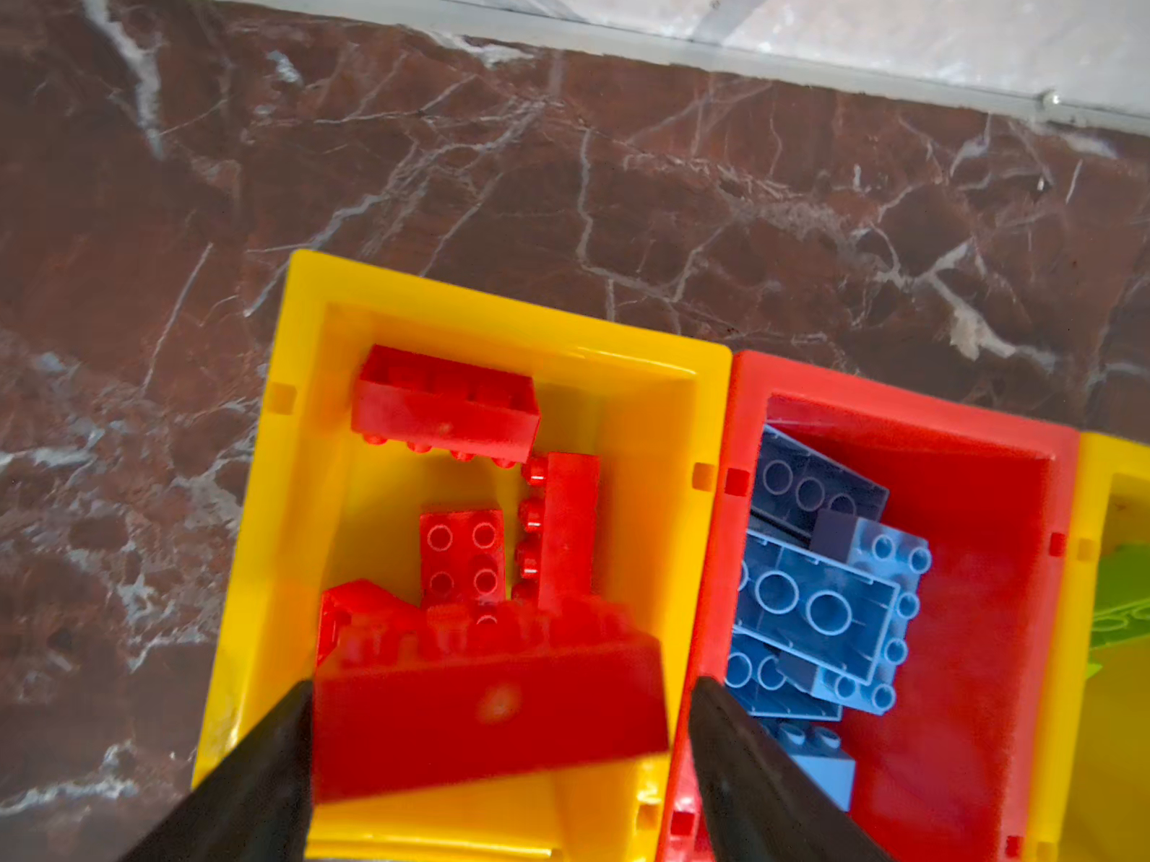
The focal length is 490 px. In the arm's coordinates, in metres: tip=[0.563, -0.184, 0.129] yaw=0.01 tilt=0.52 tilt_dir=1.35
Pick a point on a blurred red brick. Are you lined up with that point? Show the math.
Blurred red brick: pixel (491, 704)
Spot straight below the gripper: (501, 713)
Gap right in the image: about -0.003 m
Gap up in the image: about 0.005 m
Image right, in the arm's axes = (cos(yaw), sin(yaw)) = (cos(0.01), sin(0.01)) = (1.000, 0.010)
Image up, in the arm's axes = (-sin(yaw), cos(yaw)) = (-0.010, 1.000)
Move = gap right * image right + gap up * image up = -0.003 * (1.000, 0.010) + 0.005 * (-0.010, 1.000) = (-0.003, 0.005) m
Target = tip + move = (0.563, -0.184) + (-0.003, 0.005) = (0.560, -0.179) m
Distance to move = sqrt((-0.003)^2 + 0.005^2) = 0.006 m
Lined up (within 0.02 m)? 0.006 < 0.02, so yes
